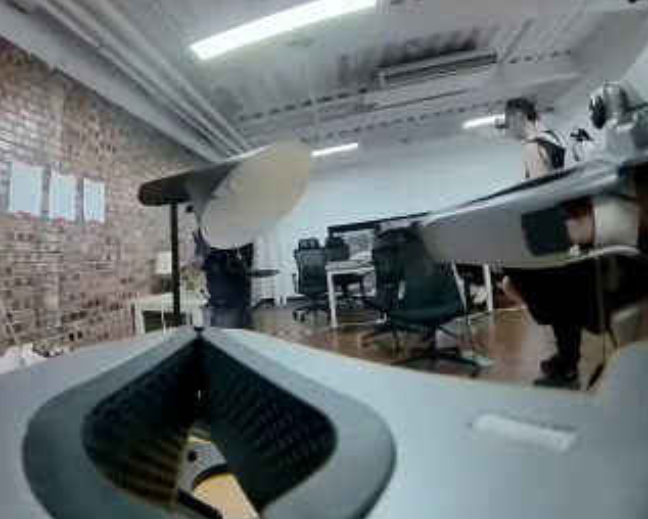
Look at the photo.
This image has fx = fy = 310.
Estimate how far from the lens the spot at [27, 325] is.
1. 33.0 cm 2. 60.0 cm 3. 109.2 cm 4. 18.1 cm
3. 109.2 cm
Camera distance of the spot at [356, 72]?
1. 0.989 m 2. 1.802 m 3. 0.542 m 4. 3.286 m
4. 3.286 m
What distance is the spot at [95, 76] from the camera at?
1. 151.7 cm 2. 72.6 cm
1. 151.7 cm
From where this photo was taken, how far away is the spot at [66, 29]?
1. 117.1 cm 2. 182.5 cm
1. 117.1 cm
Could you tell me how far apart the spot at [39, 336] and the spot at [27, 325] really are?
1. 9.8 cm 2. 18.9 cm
1. 9.8 cm
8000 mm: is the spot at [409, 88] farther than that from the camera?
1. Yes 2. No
2. No
